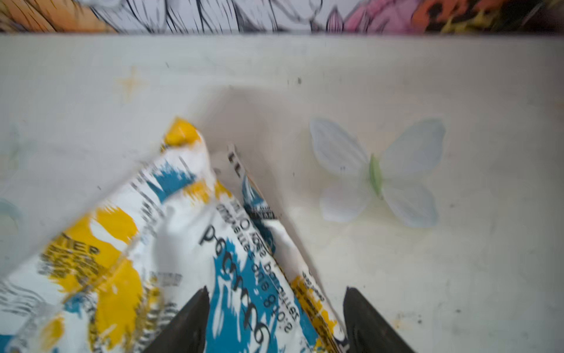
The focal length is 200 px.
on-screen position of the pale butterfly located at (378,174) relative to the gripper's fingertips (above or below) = above
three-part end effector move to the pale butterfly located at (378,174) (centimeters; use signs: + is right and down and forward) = (+8.4, -2.4, +8.4)
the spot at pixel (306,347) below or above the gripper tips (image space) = below
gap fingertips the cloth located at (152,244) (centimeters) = 10.1
